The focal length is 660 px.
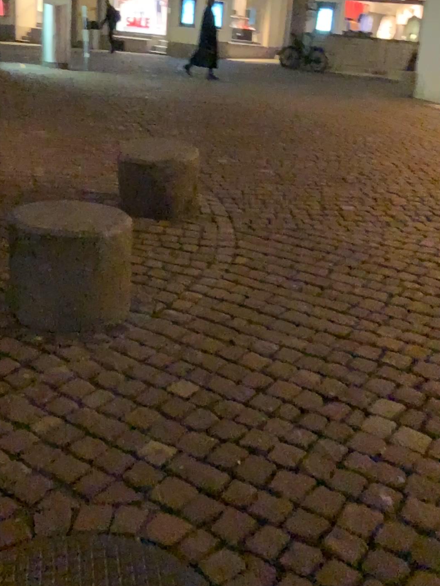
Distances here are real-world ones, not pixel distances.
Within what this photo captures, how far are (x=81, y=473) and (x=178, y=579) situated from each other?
49cm

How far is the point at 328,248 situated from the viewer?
3784mm

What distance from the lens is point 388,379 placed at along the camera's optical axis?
2427 mm

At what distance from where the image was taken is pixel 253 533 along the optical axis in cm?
168

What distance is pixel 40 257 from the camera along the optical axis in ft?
8.45

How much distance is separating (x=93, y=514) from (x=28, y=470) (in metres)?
0.28

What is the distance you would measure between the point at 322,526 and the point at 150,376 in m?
0.92

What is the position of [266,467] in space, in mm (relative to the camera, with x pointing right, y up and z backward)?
(134, -510, -1935)

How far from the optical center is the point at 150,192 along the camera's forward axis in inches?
152

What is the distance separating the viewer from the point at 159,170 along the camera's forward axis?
3.97 m

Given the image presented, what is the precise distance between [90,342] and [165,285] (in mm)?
652

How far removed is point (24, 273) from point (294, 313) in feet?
3.80

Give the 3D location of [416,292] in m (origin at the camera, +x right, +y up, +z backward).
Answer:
(0.95, 0.00, -3.21)

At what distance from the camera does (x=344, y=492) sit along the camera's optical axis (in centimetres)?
184

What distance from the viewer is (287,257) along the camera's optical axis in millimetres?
3620

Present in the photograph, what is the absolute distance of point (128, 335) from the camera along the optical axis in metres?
2.69

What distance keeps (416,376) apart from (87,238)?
136 cm

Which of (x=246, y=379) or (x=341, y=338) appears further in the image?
(x=341, y=338)

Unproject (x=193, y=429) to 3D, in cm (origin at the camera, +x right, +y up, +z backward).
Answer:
(-8, -44, -211)
